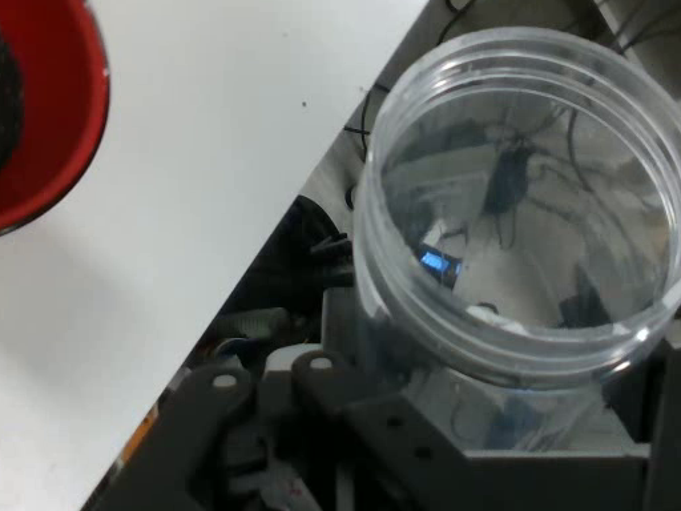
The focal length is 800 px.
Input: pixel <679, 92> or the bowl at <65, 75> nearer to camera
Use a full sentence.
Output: For pixel <679, 92> versus the bowl at <65, 75>, closer to the camera is the bowl at <65, 75>.
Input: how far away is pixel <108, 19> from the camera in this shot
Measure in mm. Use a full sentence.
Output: From the viewpoint of this photo, pixel <108, 19> is 431 millimeters away.
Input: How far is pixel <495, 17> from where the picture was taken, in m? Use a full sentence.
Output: Pixel <495, 17> appears at a camera distance of 1.459 meters.
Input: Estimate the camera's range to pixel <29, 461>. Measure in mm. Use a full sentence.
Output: In camera coordinates, pixel <29, 461> has a depth of 384 millimeters.
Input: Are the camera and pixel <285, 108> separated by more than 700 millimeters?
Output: No
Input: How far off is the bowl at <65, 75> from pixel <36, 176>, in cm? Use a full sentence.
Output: The segment joining pixel <36, 176> and the bowl at <65, 75> has a length of 4.9 centimeters.
